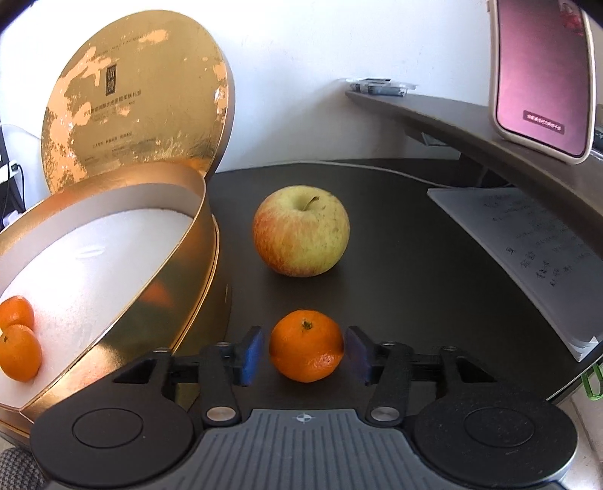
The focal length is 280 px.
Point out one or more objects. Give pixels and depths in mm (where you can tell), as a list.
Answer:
- phone [542,75]
- yellow-red apple [300,230]: 195 mm

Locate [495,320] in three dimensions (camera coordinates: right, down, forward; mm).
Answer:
(155, 44, 187)

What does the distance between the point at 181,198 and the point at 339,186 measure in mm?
214

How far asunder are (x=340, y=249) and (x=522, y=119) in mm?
168

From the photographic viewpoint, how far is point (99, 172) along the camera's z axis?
314 millimetres

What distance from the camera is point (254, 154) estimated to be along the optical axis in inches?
17.99

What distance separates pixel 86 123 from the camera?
0.927 feet

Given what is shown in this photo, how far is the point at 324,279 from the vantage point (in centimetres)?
23.5

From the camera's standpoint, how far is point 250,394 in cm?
15.7

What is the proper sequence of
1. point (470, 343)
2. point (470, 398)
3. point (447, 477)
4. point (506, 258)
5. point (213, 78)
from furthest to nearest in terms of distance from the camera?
point (213, 78)
point (506, 258)
point (470, 343)
point (470, 398)
point (447, 477)

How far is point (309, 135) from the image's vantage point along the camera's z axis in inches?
17.64

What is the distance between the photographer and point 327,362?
13.1 centimetres

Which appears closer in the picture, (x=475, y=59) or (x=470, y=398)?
(x=470, y=398)

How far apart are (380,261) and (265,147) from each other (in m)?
0.315

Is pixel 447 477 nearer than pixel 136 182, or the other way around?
pixel 447 477

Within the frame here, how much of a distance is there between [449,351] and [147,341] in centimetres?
12.9

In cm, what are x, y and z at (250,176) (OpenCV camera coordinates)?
(-9.0, -14.5, 43.4)

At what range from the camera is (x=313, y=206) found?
0.209 metres
